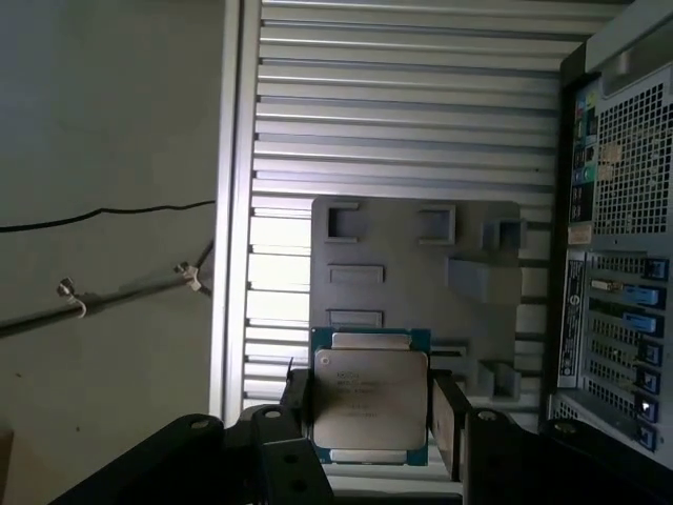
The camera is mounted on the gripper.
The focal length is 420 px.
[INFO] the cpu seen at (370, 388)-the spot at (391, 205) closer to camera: The cpu seen at (370, 388).
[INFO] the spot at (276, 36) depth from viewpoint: 0.44 meters.
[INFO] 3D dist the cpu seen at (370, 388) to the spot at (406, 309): 0.29 meters.
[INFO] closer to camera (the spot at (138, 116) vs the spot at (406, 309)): The spot at (406, 309).
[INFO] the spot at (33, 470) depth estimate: 1.33 meters.
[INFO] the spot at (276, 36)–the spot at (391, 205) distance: 0.22 meters.
